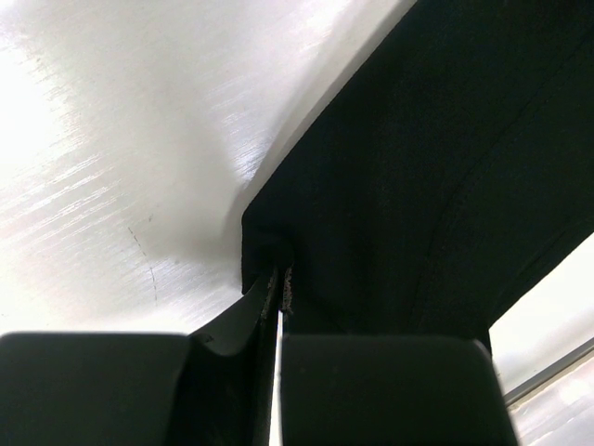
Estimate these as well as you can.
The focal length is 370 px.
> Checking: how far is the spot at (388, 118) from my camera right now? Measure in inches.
~5.3 in.
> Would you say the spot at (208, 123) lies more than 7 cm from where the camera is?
Yes.
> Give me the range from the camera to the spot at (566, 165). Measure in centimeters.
~17.9 cm.
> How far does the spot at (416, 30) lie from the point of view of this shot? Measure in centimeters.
~12.1 cm.
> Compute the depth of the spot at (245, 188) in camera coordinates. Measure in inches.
~5.2 in.
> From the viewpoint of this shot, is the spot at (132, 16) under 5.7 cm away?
No.
